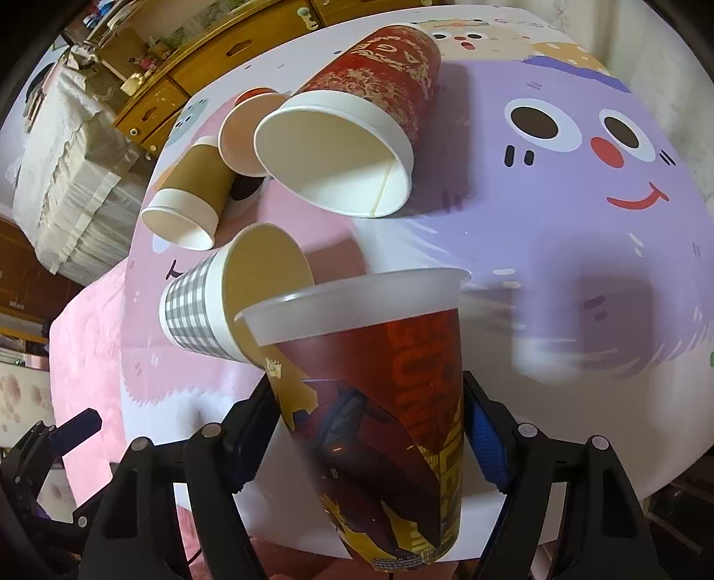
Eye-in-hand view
how about point (261,147), is it farther than 8 cm from the camera
Write 1 for yes and 0 for no.
1

how about point (420,535), is it farther than 5 cm from the camera
Write 1 for yes and 0 for no.
1

how about point (229,456), is it farther than 10 cm from the camera
Write 1 for yes and 0 for no.
0

